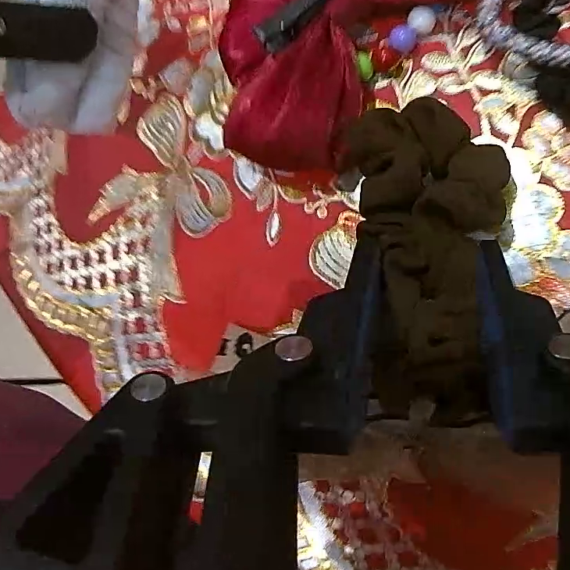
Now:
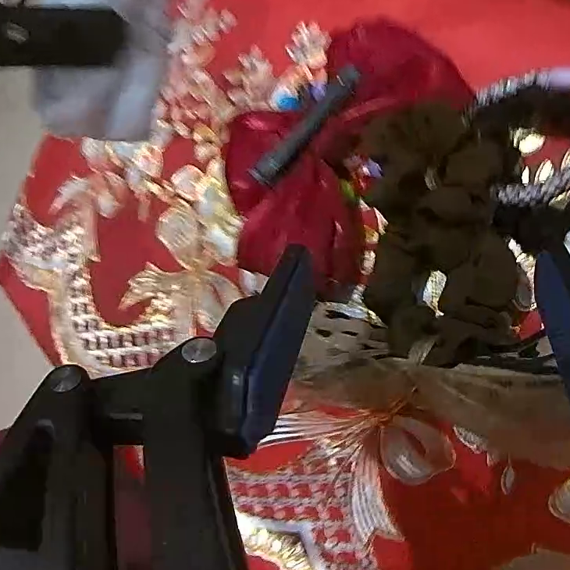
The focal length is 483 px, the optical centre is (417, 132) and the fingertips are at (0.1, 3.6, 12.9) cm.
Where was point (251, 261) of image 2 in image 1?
[243, 146]
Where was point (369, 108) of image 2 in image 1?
out of view
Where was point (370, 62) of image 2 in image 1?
out of view
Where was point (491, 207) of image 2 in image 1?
[531, 68]
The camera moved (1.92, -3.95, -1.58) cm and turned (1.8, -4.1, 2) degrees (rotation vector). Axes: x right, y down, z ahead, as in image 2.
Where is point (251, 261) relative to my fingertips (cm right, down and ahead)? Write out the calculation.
Same point in image 1: (243, 146)
Lens distortion: too large to triangulate
Depth ≈ 16.4 cm
Right of the camera ≈ -6.1 cm
Down from the camera ≈ 4.7 cm
Offset = (right, down, depth) − fingertips = (-6.1, 4.7, 16.4) − (0.1, 3.6, 12.9) = (-6.2, 1.1, 3.5) cm
Between the fingers? no
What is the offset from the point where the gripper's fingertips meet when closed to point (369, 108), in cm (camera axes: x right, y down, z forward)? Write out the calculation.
Same point in image 1: out of view, so can't triangulate
Depth ≈ 16.7 cm
Right of the camera = (x − centre x) × depth / focal length = (369 − 417) × 16.7 / 483 = -1.7 cm
Down from the camera = (y − centre y) × depth / focal length = (108 − 132) × 16.7 / 483 = -0.8 cm
Offset = (right, down, depth) − fingertips = (-1.7, -0.8, 16.7) − (0.1, 3.6, 12.9) = (-1.8, -4.4, 3.8) cm
Between the fingers? no
